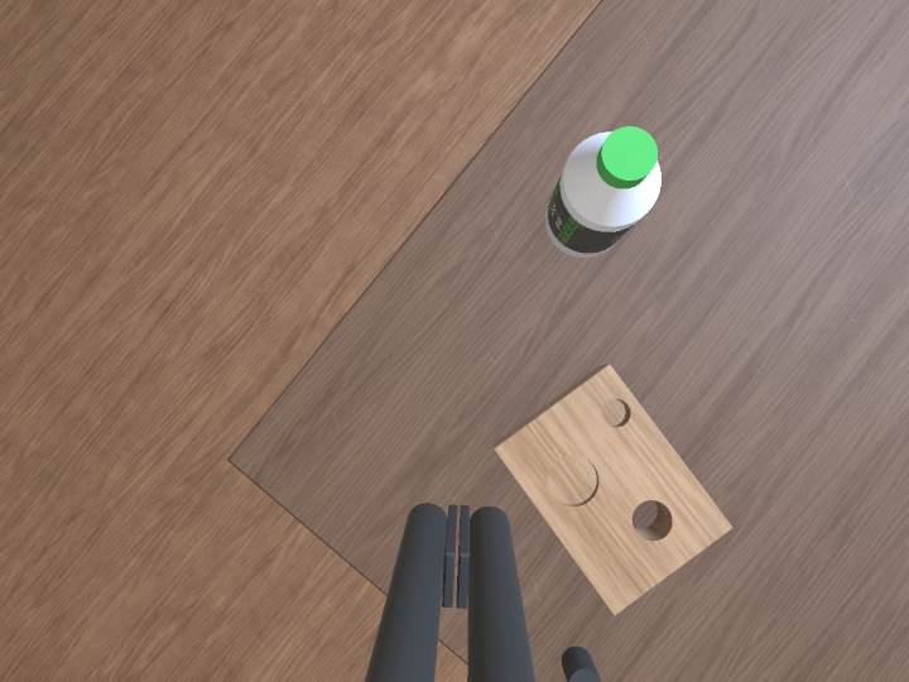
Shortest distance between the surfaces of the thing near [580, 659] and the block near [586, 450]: 3.8 cm
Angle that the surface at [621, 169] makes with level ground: 1°
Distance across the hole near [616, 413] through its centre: 1.9 cm
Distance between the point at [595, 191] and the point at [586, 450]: 17.1 cm
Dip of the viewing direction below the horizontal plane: 85°
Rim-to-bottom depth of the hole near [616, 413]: 1.3 cm
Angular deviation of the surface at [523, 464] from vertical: 90°
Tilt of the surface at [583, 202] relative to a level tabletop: 55°
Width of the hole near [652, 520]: 2.7 cm
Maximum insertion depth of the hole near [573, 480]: 0.7 cm
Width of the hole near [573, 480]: 3.5 cm
